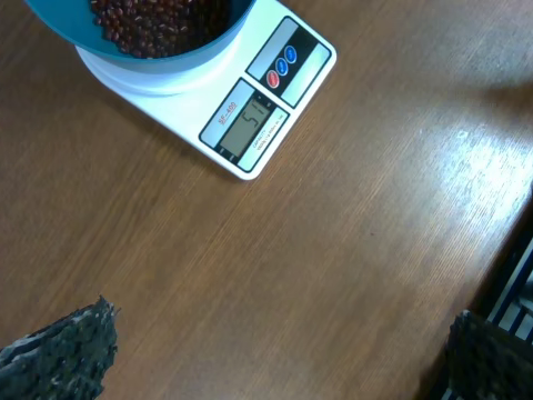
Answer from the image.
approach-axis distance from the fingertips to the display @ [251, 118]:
0.252m
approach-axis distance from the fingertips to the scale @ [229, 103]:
0.253m
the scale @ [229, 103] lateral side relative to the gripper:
left
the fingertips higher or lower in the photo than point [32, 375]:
higher
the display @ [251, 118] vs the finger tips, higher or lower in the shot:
higher
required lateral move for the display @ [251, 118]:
left
